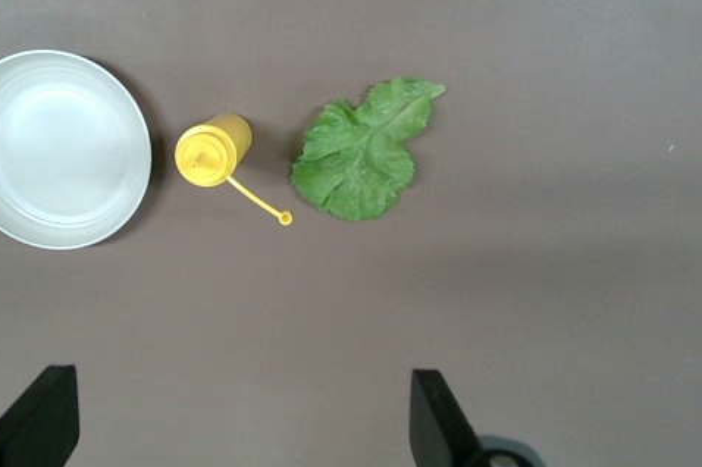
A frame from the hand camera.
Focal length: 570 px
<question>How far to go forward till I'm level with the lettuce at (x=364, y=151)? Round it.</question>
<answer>About 0.41 metres.</answer>
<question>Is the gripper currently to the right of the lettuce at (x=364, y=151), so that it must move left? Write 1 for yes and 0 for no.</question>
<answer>0</answer>
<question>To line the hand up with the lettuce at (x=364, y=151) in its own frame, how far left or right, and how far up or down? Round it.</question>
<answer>Right by 0.09 metres, up by 0.04 metres.</answer>
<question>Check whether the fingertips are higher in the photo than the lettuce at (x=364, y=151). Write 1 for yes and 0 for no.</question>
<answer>0.</answer>
